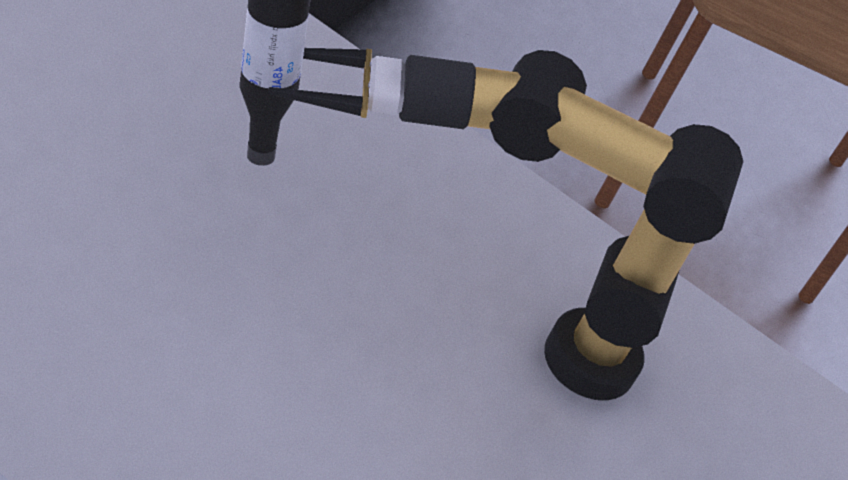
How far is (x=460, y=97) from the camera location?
5.828 feet

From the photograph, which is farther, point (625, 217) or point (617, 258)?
point (625, 217)

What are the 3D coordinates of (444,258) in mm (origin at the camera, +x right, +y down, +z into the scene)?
(22, 20, 1950)

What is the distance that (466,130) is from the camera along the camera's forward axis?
2.10 meters

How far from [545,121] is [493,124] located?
5.6cm

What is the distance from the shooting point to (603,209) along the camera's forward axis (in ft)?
9.85

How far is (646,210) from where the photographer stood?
169.7 centimetres

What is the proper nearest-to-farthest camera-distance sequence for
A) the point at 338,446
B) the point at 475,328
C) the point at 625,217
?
1. the point at 338,446
2. the point at 475,328
3. the point at 625,217

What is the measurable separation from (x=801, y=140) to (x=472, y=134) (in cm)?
135.8

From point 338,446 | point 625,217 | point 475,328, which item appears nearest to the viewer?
point 338,446

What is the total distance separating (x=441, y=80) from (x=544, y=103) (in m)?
0.10

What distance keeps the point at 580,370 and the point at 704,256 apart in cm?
119.4

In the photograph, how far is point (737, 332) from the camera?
2.02 m

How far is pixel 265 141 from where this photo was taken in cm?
183.8

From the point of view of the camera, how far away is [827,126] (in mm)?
3347

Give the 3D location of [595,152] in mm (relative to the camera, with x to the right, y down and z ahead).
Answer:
(168, -86, 1745)

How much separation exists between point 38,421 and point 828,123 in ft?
6.80

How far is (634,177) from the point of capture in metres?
1.72

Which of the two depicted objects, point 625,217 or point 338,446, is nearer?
point 338,446

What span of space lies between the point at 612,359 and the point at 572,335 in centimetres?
5.1

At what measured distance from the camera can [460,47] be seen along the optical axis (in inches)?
124.77

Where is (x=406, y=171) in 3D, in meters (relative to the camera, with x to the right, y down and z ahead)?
(-0.020, -0.078, 2.022)
